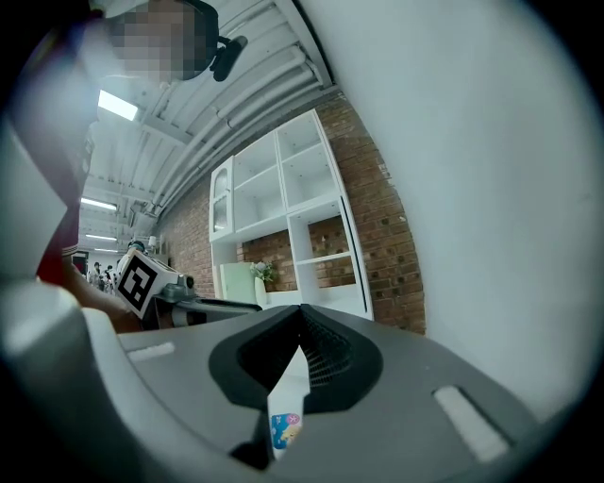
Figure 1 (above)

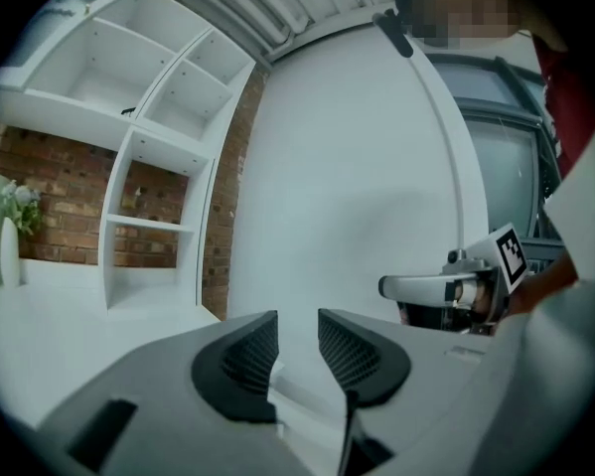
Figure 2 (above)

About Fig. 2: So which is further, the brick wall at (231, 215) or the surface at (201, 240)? Farther: the brick wall at (231, 215)
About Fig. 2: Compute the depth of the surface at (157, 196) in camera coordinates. Somewhere near 50.1 centimeters.
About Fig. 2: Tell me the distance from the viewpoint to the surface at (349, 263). 51.0 centimeters, roughly.
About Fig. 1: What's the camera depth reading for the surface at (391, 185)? It's 78.0 centimeters away.
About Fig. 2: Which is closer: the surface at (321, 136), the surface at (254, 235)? Looks like the surface at (321, 136).
